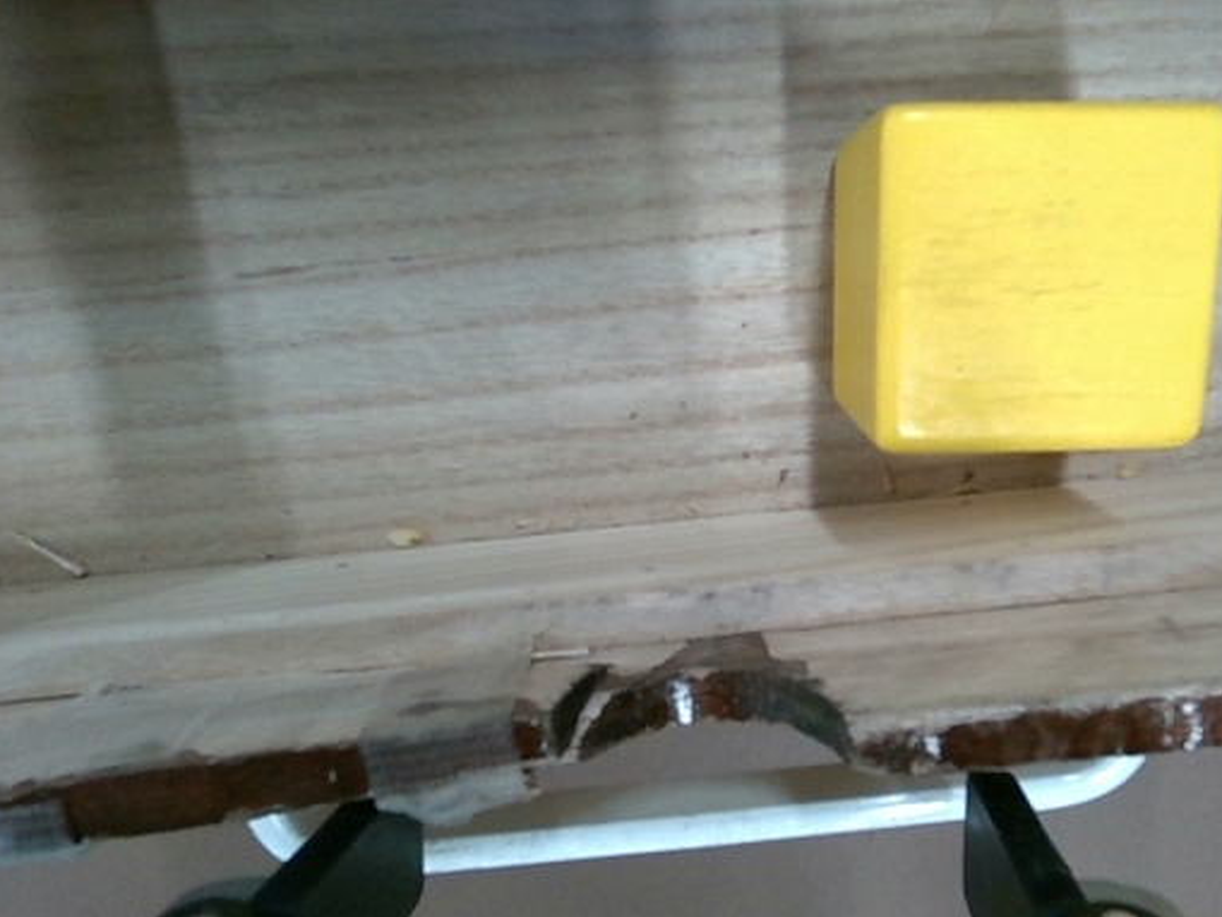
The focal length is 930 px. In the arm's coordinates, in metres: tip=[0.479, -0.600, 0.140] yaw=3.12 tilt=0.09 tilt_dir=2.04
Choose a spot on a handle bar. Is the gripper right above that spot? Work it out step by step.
Handle bar: pixel (695, 819)
Where the gripper would land: (695, 702)
Offset right in the picture ≈ 0.000 m
Offset up in the picture ≈ -0.015 m
Picture right, in the arm's axes = (cos(yaw), sin(yaw)) = (cos(3.12), sin(3.12)) = (-1.000, 0.022)
Picture up, in the arm's axes = (-sin(yaw), cos(yaw)) = (-0.022, -1.000)
Move = offset right * picture right + offset up * picture up = 0.000 * (-1.000, 0.022) + (-0.015) * (-0.022, -1.000) = (0.000, 0.015) m
Goal = tip + move = (0.479, -0.600) + (0.000, 0.015) = (0.479, -0.585) m
Distance to move = sqrt(0.000^2 + 0.015^2) = 0.015 m
Lined up (within 0.02 m)? 0.015 < 0.02, so yes
